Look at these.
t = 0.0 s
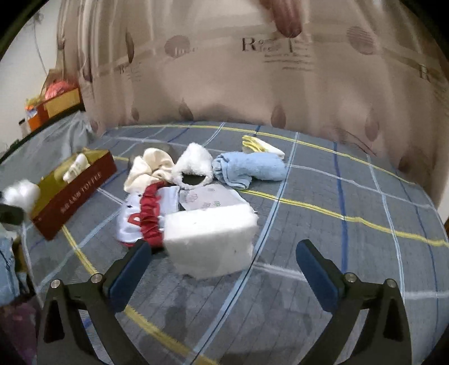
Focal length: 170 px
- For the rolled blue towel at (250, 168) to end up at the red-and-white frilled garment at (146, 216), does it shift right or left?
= left
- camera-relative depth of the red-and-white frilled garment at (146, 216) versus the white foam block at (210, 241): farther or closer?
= farther
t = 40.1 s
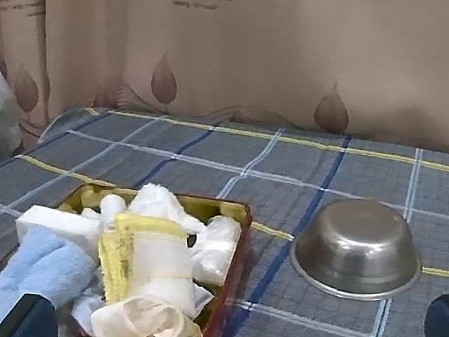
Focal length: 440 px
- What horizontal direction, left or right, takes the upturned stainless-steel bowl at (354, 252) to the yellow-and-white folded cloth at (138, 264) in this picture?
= left
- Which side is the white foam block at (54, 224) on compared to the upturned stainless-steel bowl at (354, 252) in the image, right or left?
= left
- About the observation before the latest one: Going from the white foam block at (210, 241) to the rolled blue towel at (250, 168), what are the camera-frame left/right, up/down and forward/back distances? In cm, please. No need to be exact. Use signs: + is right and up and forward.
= [5, 7, 13]
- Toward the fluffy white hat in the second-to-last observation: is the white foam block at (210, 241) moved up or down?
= up
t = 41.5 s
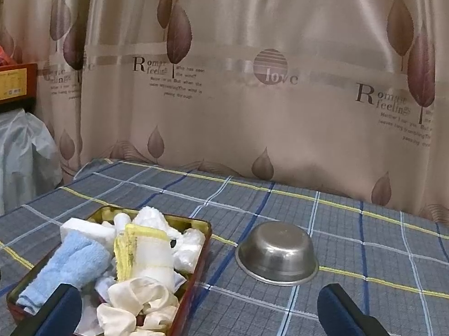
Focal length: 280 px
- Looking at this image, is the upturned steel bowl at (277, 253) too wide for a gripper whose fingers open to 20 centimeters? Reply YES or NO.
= NO
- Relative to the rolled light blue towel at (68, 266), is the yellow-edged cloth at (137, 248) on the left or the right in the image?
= right
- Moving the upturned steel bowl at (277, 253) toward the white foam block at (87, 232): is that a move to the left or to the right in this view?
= left
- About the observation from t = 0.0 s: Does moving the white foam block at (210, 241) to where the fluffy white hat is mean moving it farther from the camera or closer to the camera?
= farther
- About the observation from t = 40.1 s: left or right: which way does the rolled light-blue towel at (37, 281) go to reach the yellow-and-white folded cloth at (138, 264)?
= right
